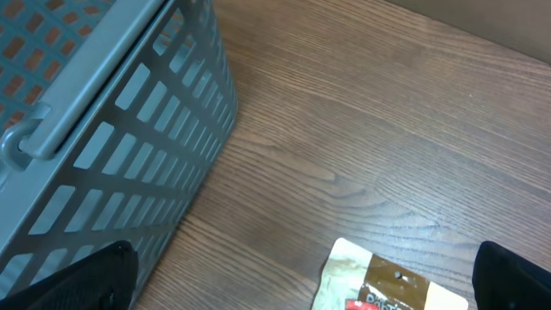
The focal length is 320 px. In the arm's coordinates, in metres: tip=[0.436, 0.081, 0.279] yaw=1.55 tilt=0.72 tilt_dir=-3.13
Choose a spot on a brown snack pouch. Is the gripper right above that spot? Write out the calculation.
Brown snack pouch: at (393, 289)
Where the gripper would land: (305, 241)
Error right in the image: about 0.096 m
Error up in the image: about -0.049 m
Image right, in the arm's axes = (cos(yaw), sin(yaw)) = (cos(1.55), sin(1.55)) = (0.021, 1.000)
Image up, in the arm's axes = (-sin(yaw), cos(yaw)) = (-1.000, 0.021)
Move = error right * image right + error up * image up = 0.096 * (0.021, 1.000) + (-0.049) * (-1.000, 0.021) = (0.051, 0.095) m
Target = tip + move = (0.436, 0.081) + (0.051, 0.095) = (0.487, 0.176) m
Length of the move = sqrt(0.051^2 + 0.095^2) = 0.108 m
Lined up (within 0.02 m)? 0.108 >= 0.02, so no
